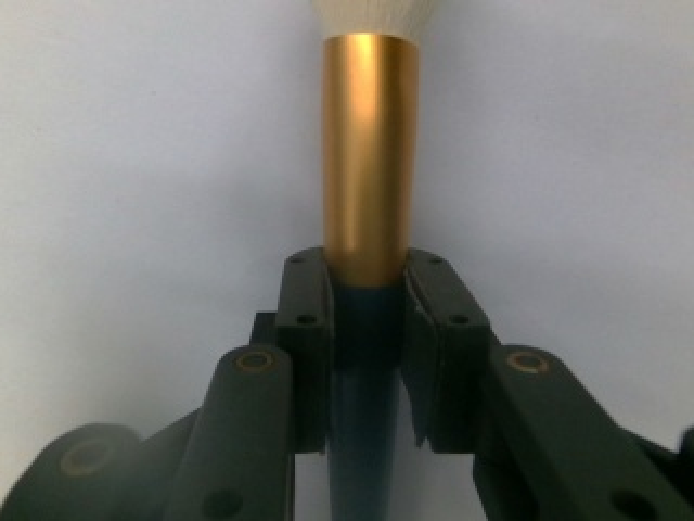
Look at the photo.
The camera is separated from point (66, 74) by eleven centimetres.
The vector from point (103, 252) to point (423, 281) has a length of eight centimetres.
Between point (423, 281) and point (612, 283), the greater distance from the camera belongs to point (612, 283).
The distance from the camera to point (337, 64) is seven centimetres.
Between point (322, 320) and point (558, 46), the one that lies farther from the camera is point (558, 46).
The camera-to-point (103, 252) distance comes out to twelve centimetres.
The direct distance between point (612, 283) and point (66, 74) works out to fourteen centimetres.
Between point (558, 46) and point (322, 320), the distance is nine centimetres.
